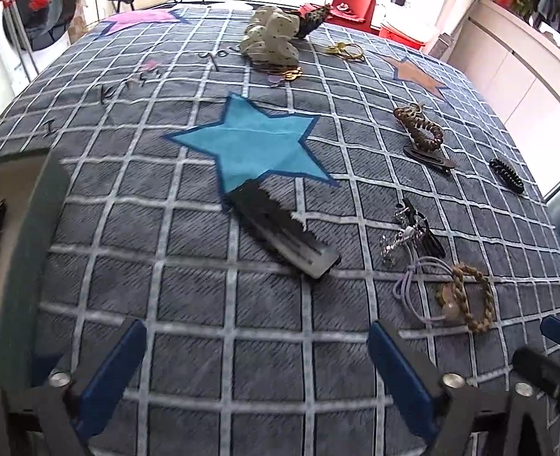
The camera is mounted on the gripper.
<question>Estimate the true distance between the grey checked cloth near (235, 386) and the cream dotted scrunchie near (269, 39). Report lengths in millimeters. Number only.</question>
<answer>322</answer>
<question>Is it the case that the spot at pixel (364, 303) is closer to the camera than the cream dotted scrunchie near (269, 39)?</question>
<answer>yes</answer>
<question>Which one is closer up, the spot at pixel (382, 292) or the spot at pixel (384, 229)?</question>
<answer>spot at pixel (382, 292)</answer>
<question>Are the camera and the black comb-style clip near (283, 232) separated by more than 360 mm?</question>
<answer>no</answer>
